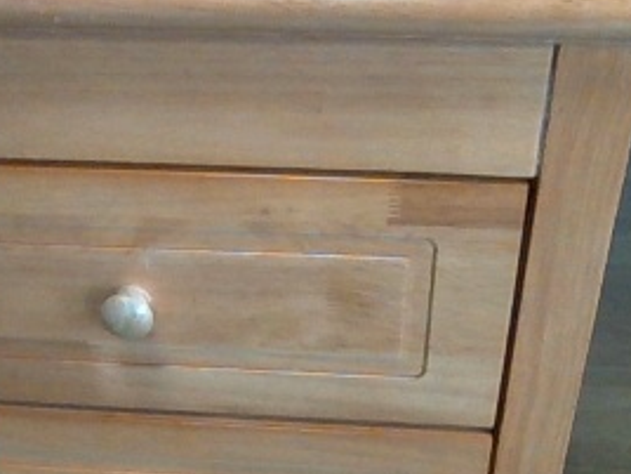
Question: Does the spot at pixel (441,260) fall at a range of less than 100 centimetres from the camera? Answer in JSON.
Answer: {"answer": true}

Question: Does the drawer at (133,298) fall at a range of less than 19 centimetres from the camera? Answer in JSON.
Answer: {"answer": false}

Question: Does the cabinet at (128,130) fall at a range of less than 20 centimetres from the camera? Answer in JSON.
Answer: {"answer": false}

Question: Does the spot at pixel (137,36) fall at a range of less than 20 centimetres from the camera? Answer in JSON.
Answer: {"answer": false}

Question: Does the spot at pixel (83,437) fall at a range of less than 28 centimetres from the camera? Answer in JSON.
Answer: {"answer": false}

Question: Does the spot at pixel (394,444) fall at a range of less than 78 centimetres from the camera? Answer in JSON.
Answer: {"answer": true}

